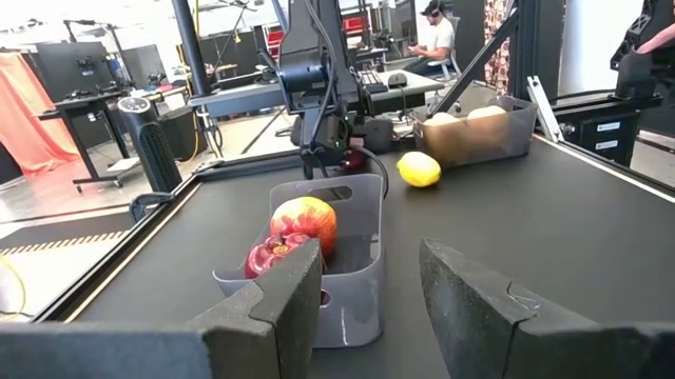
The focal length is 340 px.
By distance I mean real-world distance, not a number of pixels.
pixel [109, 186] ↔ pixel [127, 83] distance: 43.4 in
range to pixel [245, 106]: 43.1 in
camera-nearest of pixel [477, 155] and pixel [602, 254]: pixel [602, 254]
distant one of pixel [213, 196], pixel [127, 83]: pixel [127, 83]
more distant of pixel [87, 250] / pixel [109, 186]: pixel [109, 186]
